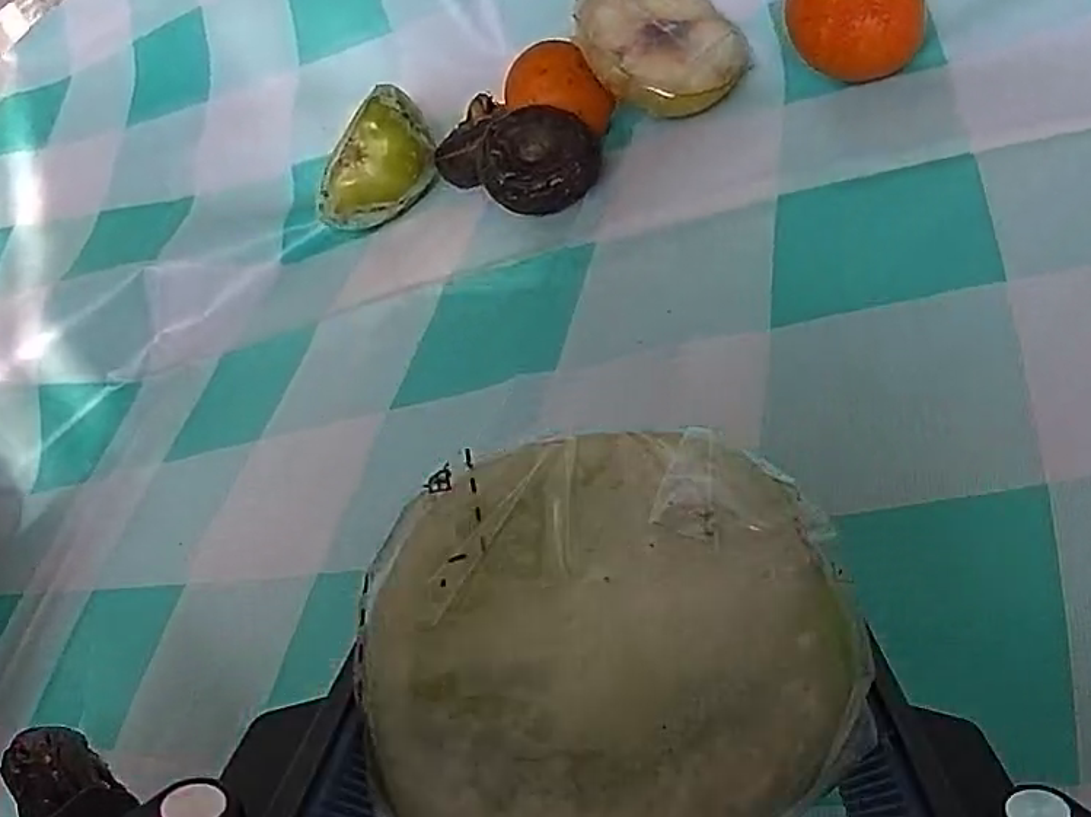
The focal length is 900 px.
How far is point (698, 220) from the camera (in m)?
0.25
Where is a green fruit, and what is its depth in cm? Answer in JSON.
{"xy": [377, 166], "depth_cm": 32.4}
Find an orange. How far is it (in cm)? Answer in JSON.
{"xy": [855, 8], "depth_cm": 24.5}
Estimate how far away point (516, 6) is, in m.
0.36
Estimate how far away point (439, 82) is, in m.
0.37
